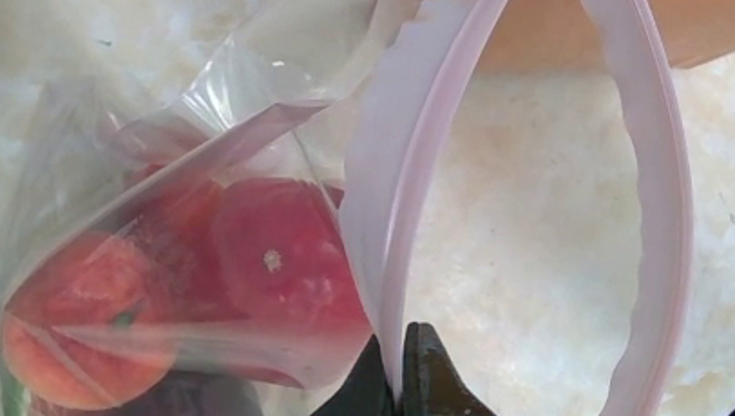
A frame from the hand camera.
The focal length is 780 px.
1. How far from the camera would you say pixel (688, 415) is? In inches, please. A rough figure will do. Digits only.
17
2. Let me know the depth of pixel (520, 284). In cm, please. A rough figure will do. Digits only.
42
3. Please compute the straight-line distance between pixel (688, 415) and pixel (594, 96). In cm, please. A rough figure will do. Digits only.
19
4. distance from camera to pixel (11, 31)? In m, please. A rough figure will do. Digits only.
0.38
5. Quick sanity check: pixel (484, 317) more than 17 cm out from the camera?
Yes
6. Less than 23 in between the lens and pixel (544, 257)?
Yes
